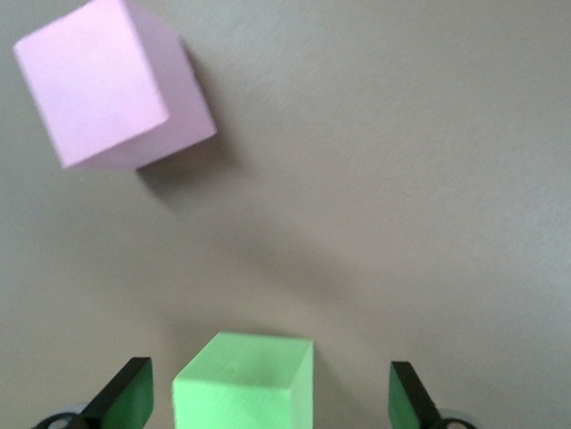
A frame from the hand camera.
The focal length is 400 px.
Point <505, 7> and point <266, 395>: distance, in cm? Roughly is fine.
roughly 23 cm
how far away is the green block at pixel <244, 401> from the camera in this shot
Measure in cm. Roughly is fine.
roughly 19 cm
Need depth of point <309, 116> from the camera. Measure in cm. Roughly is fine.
roughly 23 cm
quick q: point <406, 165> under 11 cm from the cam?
no
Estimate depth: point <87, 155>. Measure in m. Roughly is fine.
roughly 0.19 m
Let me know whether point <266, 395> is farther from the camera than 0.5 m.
no
